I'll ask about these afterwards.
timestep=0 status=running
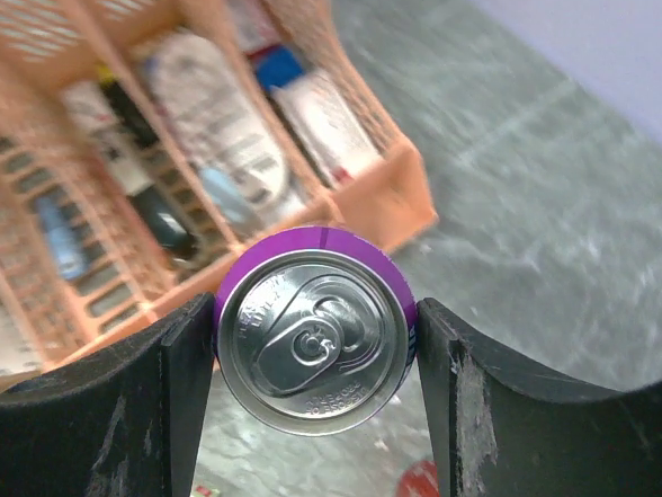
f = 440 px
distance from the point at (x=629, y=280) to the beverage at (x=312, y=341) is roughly 45.7 cm
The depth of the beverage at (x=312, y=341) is 10.0 cm.
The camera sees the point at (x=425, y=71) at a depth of 47.1 cm.
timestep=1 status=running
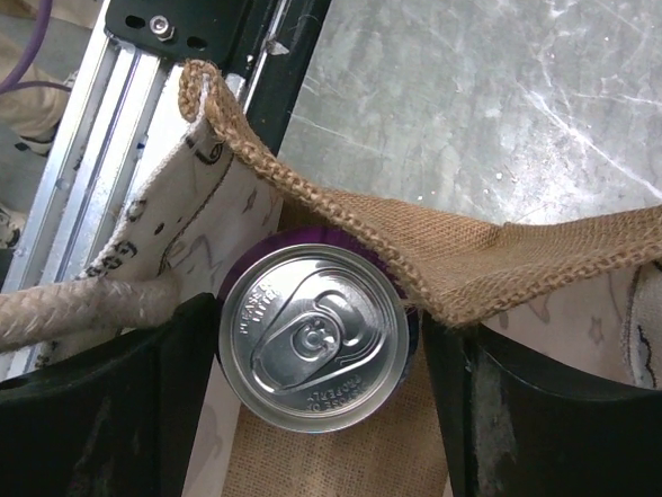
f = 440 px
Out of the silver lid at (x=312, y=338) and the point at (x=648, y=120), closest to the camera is the silver lid at (x=312, y=338).
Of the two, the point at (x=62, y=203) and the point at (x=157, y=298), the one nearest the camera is the point at (x=157, y=298).
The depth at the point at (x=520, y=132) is 23.7 cm.
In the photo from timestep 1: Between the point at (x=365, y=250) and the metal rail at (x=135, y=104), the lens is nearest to the point at (x=365, y=250).
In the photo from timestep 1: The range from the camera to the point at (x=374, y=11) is 24.0 cm.
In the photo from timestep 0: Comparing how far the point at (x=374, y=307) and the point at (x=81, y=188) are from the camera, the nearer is the point at (x=374, y=307).
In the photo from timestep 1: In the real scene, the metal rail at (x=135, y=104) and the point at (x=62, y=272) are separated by 10.1 cm, point to point.
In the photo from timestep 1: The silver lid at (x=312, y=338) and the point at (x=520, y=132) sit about 18.0 cm from each other.
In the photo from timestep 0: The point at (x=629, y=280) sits 43.9 cm from the camera.
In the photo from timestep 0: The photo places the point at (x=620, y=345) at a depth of 42.7 cm.
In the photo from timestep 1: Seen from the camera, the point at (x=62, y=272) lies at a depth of 24.5 cm.
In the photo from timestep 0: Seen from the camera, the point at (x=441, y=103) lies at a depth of 46.5 cm.
